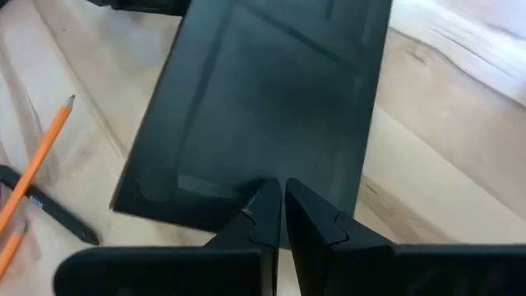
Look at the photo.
Aiming the tool tip at the black pen without moving forward requires 16.1 cm to the left and 7.4 cm down.
Straight-line range from the fingertips to the orange pencil at pixel (19, 191): 23.6 cm.
The approach-axis offset between the TCP and the black pen is 7.7 cm.
